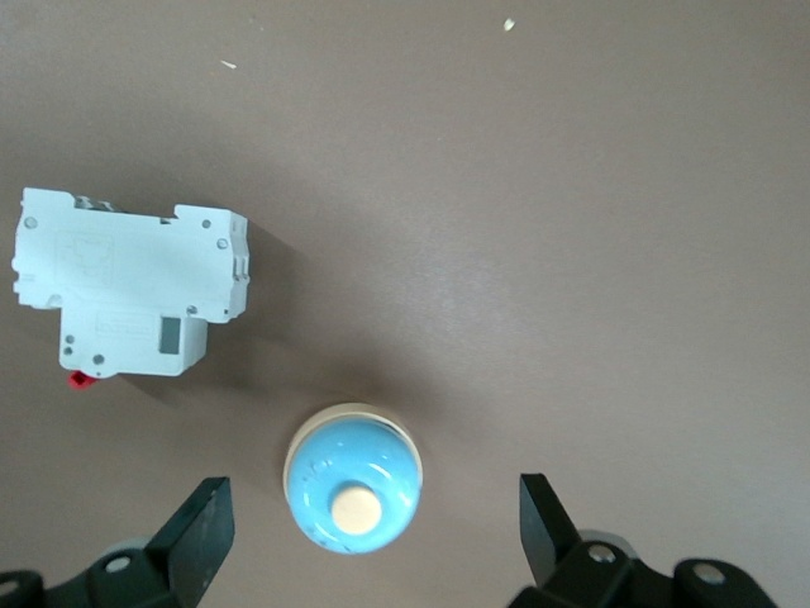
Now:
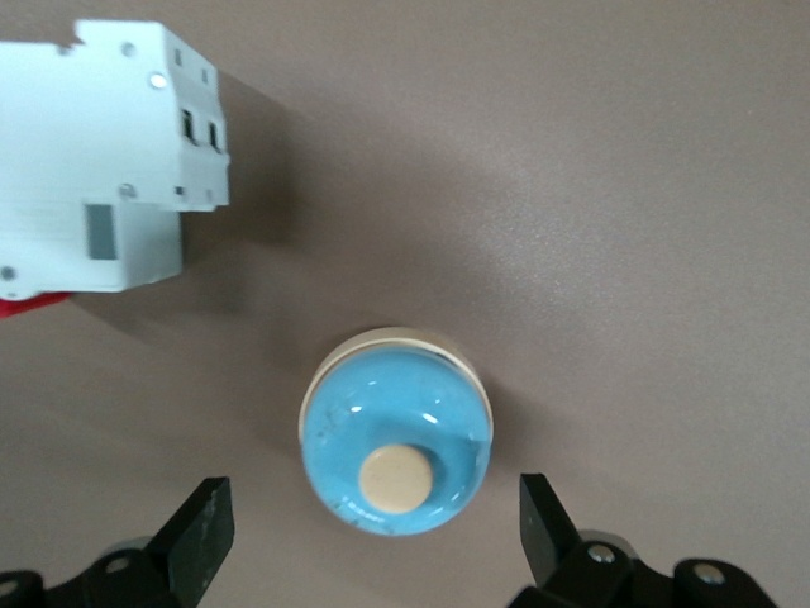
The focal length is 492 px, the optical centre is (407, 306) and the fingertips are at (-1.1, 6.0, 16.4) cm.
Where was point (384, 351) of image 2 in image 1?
[349, 421]
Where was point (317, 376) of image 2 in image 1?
[299, 436]
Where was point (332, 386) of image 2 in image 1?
[313, 445]
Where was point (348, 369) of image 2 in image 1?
[324, 433]
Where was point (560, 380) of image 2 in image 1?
[469, 445]
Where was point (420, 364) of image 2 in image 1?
[374, 431]
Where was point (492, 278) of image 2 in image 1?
[426, 371]
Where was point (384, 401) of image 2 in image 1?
[348, 456]
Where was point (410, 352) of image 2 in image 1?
[367, 422]
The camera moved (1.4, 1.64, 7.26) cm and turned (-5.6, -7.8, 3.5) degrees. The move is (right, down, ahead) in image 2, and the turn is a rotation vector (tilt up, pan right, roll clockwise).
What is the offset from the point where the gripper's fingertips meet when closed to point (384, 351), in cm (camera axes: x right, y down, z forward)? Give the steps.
In image 1: (349, 421)
Lens distortion: small
Corrected for the turn = (349, 421) rotated by (5.6, 7.8, -3.5) degrees = (422, 372)
Disparity in x = 422 - 384 = 38 px
Pixels from centre = 422 - 407 = 15 px
Depth = (focal length * move right - pixels from centre * move ahead) / disparity = (492 * 1.4 - 15 * 7.26) / 38 = (688.8 - 108.9) / 38 = 579.9 / 38 = 15.3 cm
Right of the camera = (x - centre x) * depth / focal length = (384 - 407) * 15.3 / 492 = -0.7 cm
Down from the camera = (y - centre y) * depth / focal length = (351 - 306) * 15.3 / 492 = 1.4 cm
From the fingertips = (right, down, depth) - fingertips = (-0.7, 1.4, 15.3) - (-1.1, 6.0, 16.4) = (0.4, -4.6, -1.1) cm
Between the fingers? no
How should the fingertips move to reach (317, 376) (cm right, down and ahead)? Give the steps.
In image 1: (299, 436)
Lens distortion: small
Corrected for the turn = (299, 436) rotated by (5.6, 7.8, -3.5) degrees = (375, 388)
Disparity in x = 375 - 317 = 58 px
Pixels from centre = 375 - 407 = -32 px
Depth = (focal length * move right - pixels from centre * move ahead) / disparity = (492 * 1.4 - (-32) * 7.26) / 58 = (688.8 - (-232.32)) / 58 = 921.12 / 58 = 15.9 cm
Right of the camera = (x - centre x) * depth / focal length = (317 - 407) * 15.9 / 492 = -2.9 cm
Down from the camera = (y - centre y) * depth / focal length = (376 - 306) * 15.9 / 492 = 2.3 cm
From the fingertips = (right, down, depth) - fingertips = (-2.9, 2.3, 15.9) - (-1.1, 6.0, 16.4) = (-1.8, -3.7, -0.5) cm
Between the fingers? no
